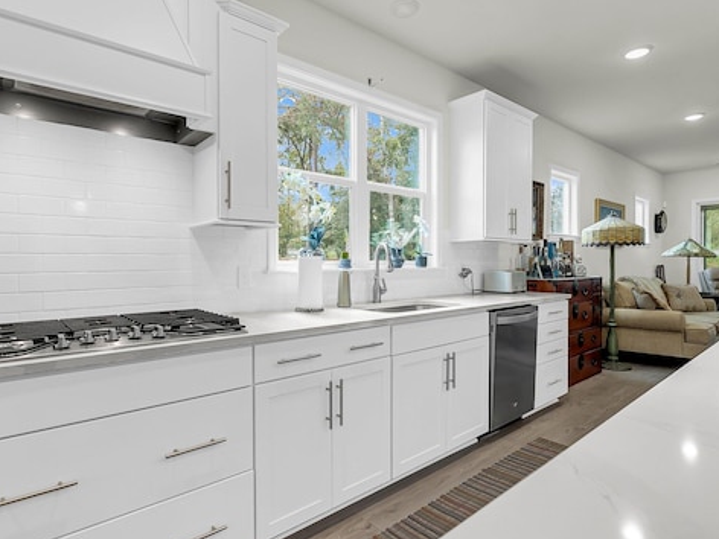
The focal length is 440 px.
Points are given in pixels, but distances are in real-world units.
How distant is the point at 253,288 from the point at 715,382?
202cm

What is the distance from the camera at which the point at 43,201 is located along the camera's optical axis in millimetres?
1789

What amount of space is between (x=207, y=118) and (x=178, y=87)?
0.16 metres

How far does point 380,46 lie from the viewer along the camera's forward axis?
321 cm

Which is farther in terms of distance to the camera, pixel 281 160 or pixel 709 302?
pixel 709 302

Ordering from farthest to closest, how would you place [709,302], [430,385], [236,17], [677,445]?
[709,302], [430,385], [236,17], [677,445]

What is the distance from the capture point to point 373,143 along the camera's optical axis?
3312 millimetres

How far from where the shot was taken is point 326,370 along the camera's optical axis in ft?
6.53

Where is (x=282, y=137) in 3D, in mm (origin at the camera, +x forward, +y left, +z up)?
(2731, 481, 815)

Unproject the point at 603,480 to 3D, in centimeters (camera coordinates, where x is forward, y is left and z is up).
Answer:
(52, -27, -24)

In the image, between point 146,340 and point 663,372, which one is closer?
point 146,340

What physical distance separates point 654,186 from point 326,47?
7.54m

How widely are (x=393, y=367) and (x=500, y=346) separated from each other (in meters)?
1.07

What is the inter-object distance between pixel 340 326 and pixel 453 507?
3.63 feet

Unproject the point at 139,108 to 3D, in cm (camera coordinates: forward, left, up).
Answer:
(182, 92, 67)

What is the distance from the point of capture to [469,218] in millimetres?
3667

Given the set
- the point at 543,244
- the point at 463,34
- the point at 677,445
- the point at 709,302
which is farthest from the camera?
the point at 709,302

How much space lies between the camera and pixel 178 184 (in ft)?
7.19

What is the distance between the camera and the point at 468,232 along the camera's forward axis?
3678mm

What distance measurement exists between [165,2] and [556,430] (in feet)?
11.5

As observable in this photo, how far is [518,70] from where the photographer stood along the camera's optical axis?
153 inches

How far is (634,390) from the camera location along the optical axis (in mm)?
4276

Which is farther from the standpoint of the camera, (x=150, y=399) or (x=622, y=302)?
(x=622, y=302)
